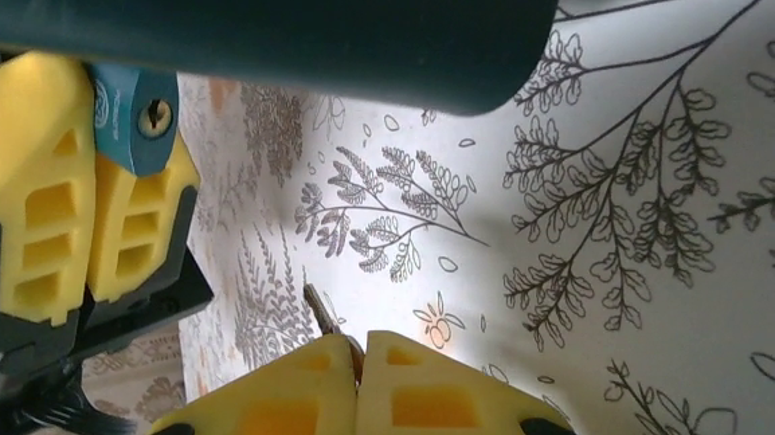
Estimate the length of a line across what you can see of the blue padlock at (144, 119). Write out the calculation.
Physical span ≈ 1.7 cm
Endpoints: (94, 119), (177, 119)
Span in the image = 177 - 94 = 83 px
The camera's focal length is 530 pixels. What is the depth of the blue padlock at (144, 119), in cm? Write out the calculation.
Depth = focal length × physical span / span in the image = 530 × 1.7 / 83 = 10.9 cm
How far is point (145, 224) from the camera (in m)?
0.137
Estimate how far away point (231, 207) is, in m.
0.300
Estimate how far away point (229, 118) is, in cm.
28.8
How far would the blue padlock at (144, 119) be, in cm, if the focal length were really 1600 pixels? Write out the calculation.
Depth = focal length × physical span / span in the image = 1600 × 1.7 / 83 = 32.8 cm
